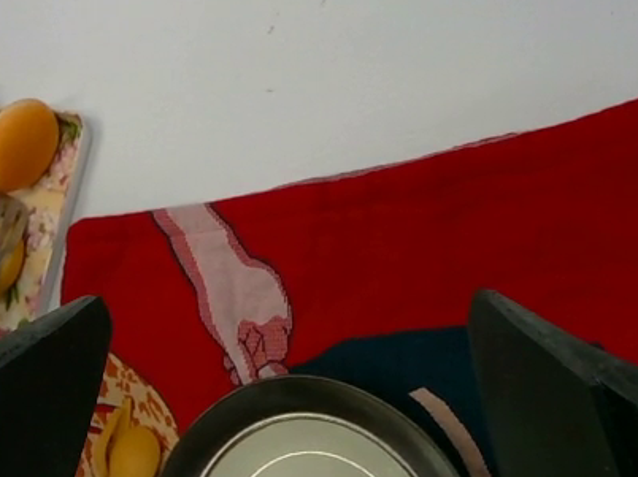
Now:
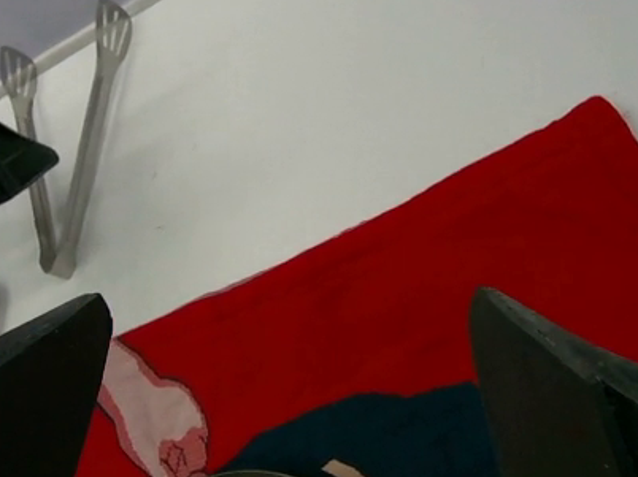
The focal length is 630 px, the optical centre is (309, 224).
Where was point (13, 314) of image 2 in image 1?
[104, 153]
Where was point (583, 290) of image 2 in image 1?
out of view
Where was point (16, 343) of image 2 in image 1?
on the gripper
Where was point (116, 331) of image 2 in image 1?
[209, 196]
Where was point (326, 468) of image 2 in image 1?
[413, 394]
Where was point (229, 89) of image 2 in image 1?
out of view
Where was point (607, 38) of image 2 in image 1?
out of view
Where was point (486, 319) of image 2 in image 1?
on the gripper
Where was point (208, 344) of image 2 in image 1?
[306, 233]
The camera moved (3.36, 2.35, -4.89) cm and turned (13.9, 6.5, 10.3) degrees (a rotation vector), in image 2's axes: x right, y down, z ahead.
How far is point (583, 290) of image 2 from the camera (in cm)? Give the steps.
In image 1: out of view, so can't triangulate
Depth ≈ 35.0 cm
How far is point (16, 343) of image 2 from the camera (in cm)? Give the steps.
In image 1: it moves with the camera, so can't triangulate
Depth ≈ 10.8 cm
